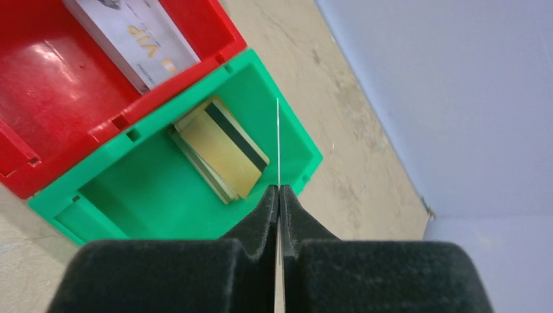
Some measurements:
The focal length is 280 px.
- nearer the camera, the red bin at (59, 91) or pixel (347, 149): red bin at (59, 91)
- the silver card at (130, 32) range from camera (cm): 22
- distance camera to the green bin at (143, 195) (cm): 23
- 3D dist the silver card at (130, 32) to the red bin at (59, 91) (cm): 7
